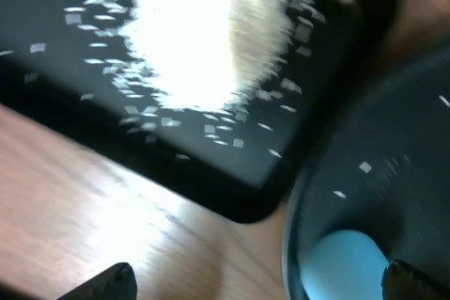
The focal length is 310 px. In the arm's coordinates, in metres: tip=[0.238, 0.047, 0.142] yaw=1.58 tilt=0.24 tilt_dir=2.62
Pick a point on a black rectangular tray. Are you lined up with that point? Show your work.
Black rectangular tray: at (236, 179)
Where the gripper would land: (236, 165)
Gap right in the picture ≈ 0.000 m
Gap up in the picture ≈ -0.011 m
Picture right, in the arm's axes = (cos(yaw), sin(yaw)) = (cos(1.58), sin(1.58)) = (-0.009, 1.000)
Picture up, in the arm's axes = (-sin(yaw), cos(yaw)) = (-1.000, -0.009)
Move = gap right × picture right + gap up × picture up = 0.000 × (-0.009, 1.000) + (-0.011) × (-1.000, -0.009) = (0.011, 0.000) m
Goal = tip + move = (0.238, 0.047) + (0.011, 0.000) = (0.249, 0.047) m
Distance to move = √(0.011² + 0.000²) = 0.011 m
Lined up (within 0.02 m)? 0.011 < 0.02, so yes
